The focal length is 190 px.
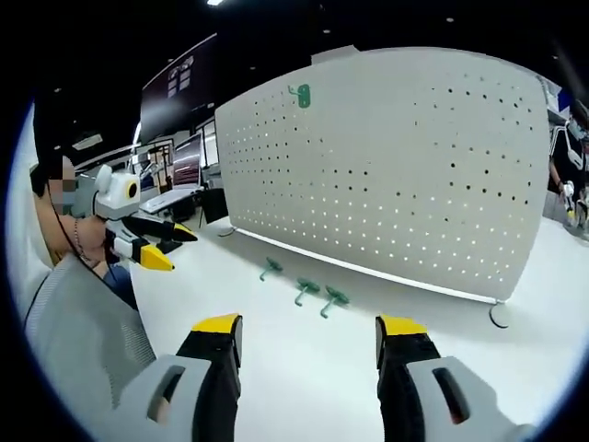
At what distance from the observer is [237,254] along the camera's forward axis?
17.32 inches

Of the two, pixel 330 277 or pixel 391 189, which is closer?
pixel 391 189

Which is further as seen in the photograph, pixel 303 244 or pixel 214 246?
pixel 214 246

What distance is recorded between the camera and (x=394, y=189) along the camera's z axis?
25.9 centimetres

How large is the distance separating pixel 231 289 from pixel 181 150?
33.23 inches

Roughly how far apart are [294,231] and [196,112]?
610 millimetres

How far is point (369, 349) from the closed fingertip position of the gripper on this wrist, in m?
0.135

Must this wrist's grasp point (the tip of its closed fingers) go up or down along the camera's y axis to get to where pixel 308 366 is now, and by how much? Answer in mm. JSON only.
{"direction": "down", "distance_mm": 106}

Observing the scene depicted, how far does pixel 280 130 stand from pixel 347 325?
35.2 centimetres

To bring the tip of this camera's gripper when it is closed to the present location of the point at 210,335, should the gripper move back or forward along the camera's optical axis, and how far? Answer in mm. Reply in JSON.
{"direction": "back", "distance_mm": 56}

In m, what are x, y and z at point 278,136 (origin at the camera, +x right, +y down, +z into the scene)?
(-0.053, -0.174, 0.349)

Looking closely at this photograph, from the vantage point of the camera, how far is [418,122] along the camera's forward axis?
0.200 m

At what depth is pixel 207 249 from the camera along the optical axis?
18.58 inches

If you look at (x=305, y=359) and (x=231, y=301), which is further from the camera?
(x=231, y=301)

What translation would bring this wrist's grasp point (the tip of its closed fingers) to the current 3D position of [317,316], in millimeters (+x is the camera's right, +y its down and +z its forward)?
(5, 74, 131)

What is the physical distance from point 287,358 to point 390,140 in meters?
0.314

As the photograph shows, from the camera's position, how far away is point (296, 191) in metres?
0.373

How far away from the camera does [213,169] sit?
3529 millimetres

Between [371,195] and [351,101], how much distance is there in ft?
0.489

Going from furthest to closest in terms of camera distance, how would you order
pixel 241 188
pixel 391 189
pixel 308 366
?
pixel 241 188 > pixel 391 189 > pixel 308 366

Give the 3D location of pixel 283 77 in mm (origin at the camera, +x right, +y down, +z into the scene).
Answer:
(-41, -280, 287)

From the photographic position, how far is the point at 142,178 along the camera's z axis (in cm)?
334.7

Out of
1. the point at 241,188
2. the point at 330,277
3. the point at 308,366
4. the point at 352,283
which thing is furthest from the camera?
the point at 241,188

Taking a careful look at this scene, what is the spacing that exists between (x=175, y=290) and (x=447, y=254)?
489mm

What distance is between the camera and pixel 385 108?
219 mm

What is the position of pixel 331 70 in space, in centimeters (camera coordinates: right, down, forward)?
(4.2, -24.8, 23.5)

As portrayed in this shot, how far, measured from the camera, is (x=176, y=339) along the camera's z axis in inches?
8.09
